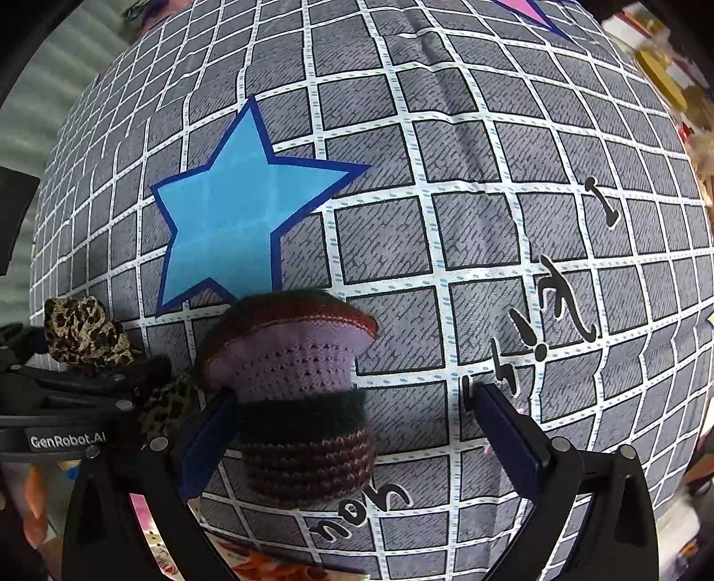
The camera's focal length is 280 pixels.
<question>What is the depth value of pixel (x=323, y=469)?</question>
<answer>approximately 0.092m</answer>
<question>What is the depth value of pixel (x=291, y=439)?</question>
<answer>approximately 0.093m</answer>
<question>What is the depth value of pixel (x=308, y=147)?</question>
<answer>approximately 0.124m</answer>
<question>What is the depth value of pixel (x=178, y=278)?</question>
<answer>approximately 0.134m</answer>
